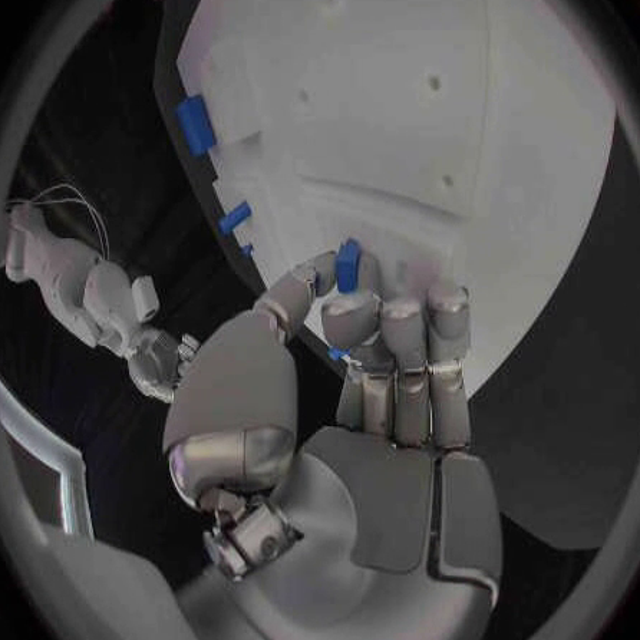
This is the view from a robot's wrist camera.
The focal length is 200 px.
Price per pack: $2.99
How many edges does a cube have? 12 edges
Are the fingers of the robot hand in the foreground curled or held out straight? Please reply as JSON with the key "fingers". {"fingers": "curled"}
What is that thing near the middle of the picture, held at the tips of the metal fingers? A small blue block or peg
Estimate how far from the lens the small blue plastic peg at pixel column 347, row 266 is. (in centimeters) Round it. 11 cm
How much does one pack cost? $2.99
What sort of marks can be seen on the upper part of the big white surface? It has a few small, dark round spots that look like holes.
